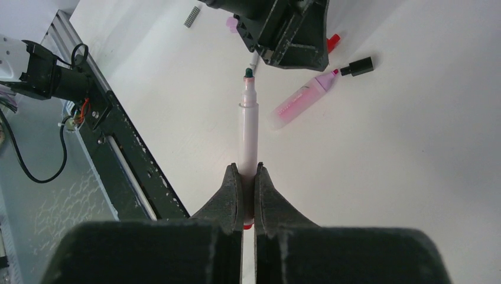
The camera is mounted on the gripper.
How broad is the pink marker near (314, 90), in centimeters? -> 2
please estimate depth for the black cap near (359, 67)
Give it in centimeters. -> 28
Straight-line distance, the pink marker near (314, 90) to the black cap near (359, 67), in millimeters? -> 53
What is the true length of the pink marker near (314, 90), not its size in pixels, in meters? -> 0.10
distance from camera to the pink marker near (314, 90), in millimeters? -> 295
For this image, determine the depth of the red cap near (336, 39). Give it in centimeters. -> 30
